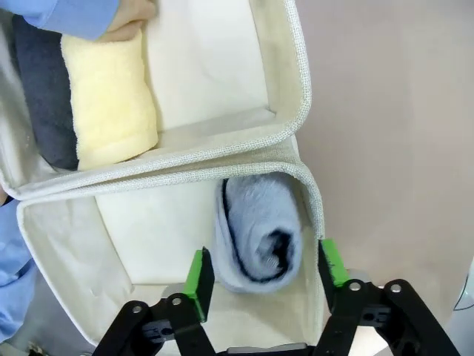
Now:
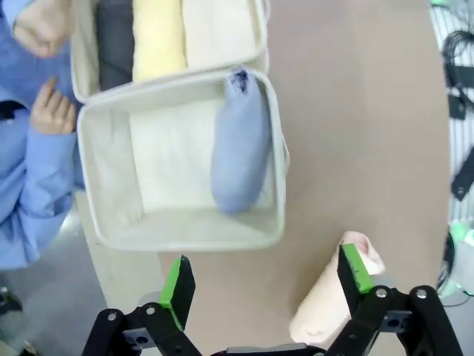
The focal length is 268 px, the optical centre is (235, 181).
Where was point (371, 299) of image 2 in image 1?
on the gripper
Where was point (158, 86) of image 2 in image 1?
[118, 189]
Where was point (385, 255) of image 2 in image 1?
hidden
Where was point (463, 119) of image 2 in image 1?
out of view
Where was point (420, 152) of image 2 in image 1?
[464, 199]
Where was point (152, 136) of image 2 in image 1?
[126, 200]
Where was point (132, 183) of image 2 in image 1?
[111, 258]
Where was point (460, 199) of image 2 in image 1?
out of view
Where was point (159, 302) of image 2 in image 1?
on the gripper
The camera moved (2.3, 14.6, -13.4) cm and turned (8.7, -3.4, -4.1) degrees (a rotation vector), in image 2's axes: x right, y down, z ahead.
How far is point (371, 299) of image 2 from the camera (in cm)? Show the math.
Match in image 1: it moves with the camera, so can't triangulate
Estimated depth ≈ 8.8 cm
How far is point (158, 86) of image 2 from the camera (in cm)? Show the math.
Match in image 1: (118, 189)
Lens distortion: too large to triangulate
Estimated depth ≈ 31.3 cm
